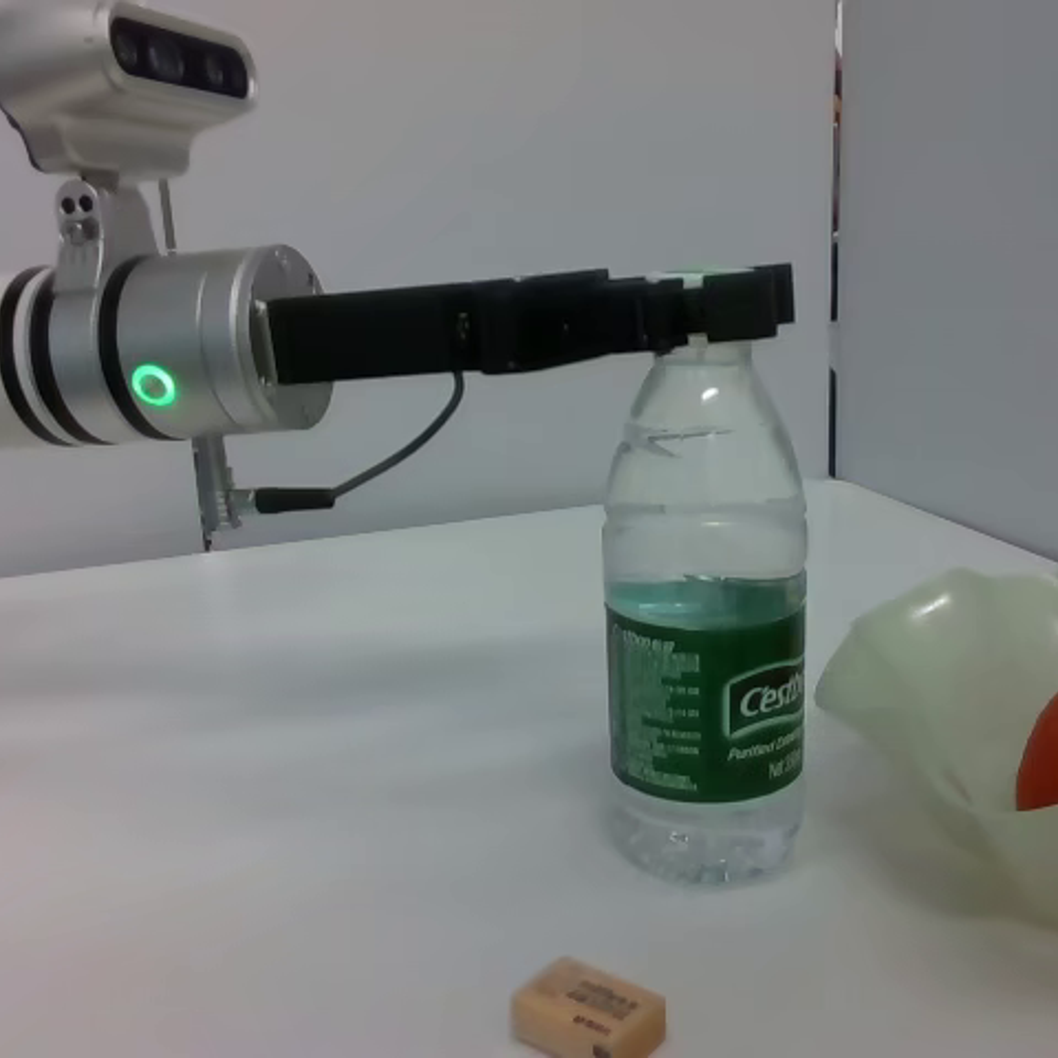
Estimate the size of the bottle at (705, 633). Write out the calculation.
True span: about 15.8 cm
Opposite edges: (705, 344), (705, 884)
Span in the image = 884 - 344 = 540 px
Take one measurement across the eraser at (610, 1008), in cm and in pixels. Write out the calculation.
True span: about 3.7 cm
Opposite edges: (512, 1008), (664, 1008)
Span in the image = 664 - 512 = 152 px
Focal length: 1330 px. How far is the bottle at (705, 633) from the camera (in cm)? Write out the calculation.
Depth = focal length * true span / span in the image = 1330 * 15.8 / 540 = 38.9 cm
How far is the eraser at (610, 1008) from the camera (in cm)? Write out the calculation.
Depth = focal length * true span / span in the image = 1330 * 3.7 / 152 = 32.4 cm
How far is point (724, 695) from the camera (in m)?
0.377
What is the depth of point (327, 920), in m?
0.386
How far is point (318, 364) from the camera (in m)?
0.382
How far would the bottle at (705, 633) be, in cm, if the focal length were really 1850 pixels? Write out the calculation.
Depth = focal length * true span / span in the image = 1850 * 15.8 / 540 = 54.1 cm
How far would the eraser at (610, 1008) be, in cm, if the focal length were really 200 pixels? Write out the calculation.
Depth = focal length * true span / span in the image = 200 * 3.7 / 152 = 4.9 cm
